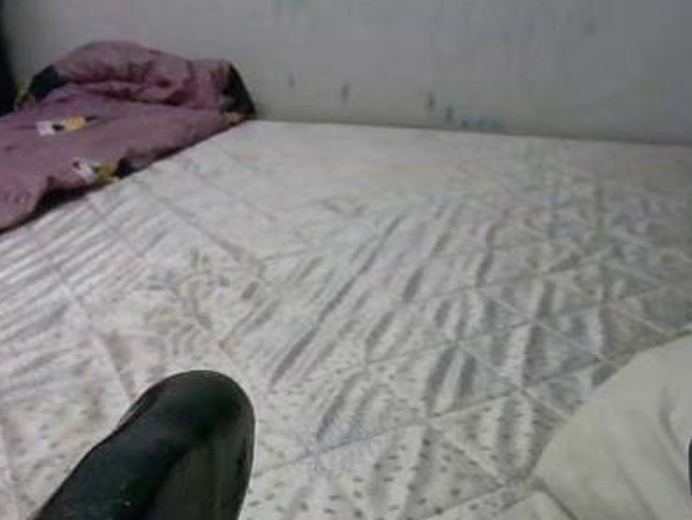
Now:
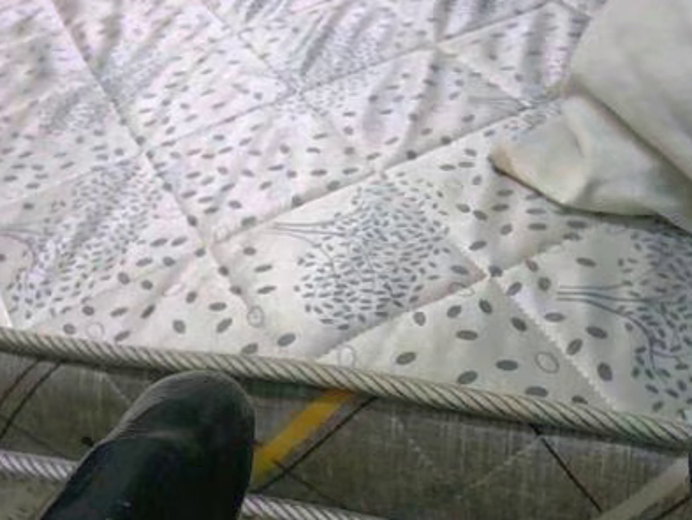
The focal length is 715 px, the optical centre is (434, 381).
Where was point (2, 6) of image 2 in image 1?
[63, 348]
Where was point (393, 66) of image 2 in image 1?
[393, 437]
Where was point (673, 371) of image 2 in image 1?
out of view
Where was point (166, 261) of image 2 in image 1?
out of view
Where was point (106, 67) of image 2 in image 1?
hidden
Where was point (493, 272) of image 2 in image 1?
out of view
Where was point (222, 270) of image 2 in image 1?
out of view
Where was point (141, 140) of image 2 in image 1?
hidden
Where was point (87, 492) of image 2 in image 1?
on the gripper
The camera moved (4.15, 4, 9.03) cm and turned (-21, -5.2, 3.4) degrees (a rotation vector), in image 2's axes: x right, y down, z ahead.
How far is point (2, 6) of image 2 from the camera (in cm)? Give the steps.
In image 1: (63, 348)
Lens distortion: small
With the camera's turn undone = (63, 348) rotated by (21, 5.2, -3.4) degrees = (107, 98)
Shift in x = 107 - 2 = 105 px
Pixels from centre = 107 - 434 = -327 px
Depth = (focal length · move right - pixels from centre · move ahead) / shift = (715 · 4.15 - (-327) · 9.03) / 105 = (2967.25 - (-2952.81)) / 105 = 5920.06 / 105 = 56.4 cm
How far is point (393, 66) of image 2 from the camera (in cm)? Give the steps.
In image 1: (393, 437)
Lens distortion: small
With the camera's turn undone = (393, 437) rotated by (21, 5.2, -3.4) degrees = (454, 169)
Shift in y = 169 - 66 = 103 px
Pixels from centre = 169 - 381 = -212 px
Depth = (focal length · move down - pixels from centre · move ahead) / shift = (715 · 4 - (-212) · 9.03) / 103 = (2860 - (-1914.36)) / 103 = 4774.36 / 103 = 46.4 cm
